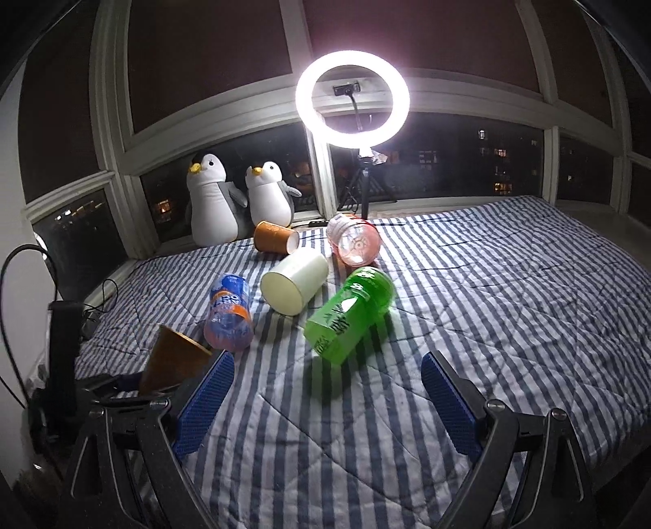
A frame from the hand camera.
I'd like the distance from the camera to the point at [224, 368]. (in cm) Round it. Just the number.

10

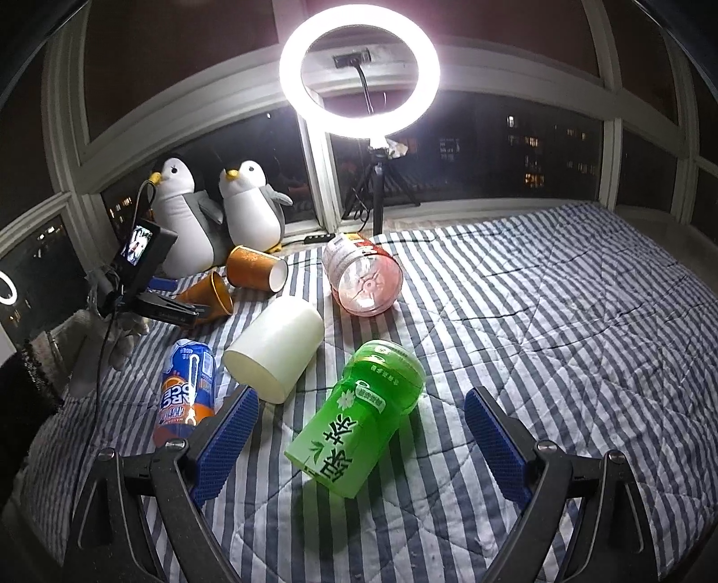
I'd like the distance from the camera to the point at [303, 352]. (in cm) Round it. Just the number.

27

